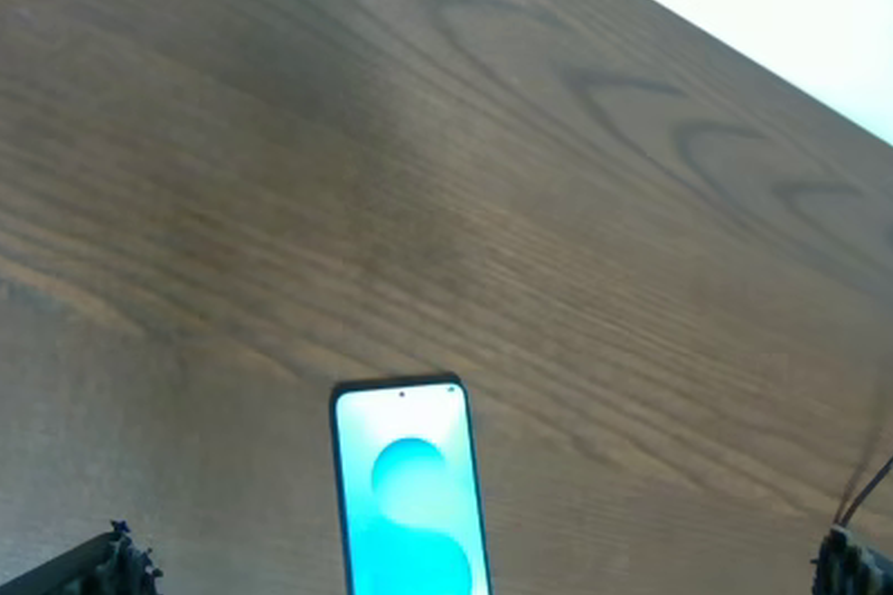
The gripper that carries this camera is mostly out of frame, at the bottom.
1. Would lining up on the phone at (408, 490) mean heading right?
no
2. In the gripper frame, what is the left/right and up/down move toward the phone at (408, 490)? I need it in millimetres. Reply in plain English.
To line the gripper up with the phone at (408, 490) in its own frame, it should move 43 mm left and 168 mm down.
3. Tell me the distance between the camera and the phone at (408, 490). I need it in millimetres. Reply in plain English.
The estimated depth of the phone at (408, 490) from the camera is 374 mm.
